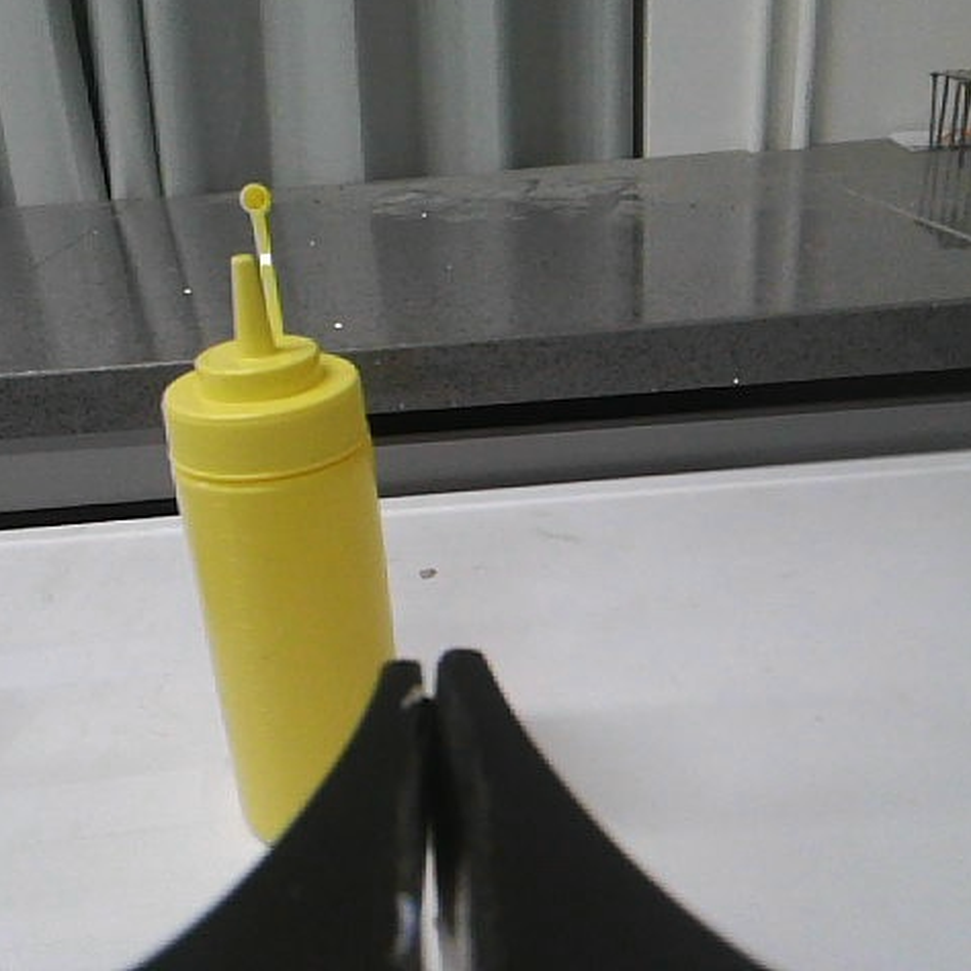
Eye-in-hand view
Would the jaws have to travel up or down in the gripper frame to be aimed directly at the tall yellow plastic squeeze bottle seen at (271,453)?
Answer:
Down
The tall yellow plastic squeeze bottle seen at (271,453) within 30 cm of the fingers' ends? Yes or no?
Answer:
Yes
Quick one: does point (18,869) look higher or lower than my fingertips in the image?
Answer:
Lower
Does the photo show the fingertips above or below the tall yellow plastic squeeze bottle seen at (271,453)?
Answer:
Below
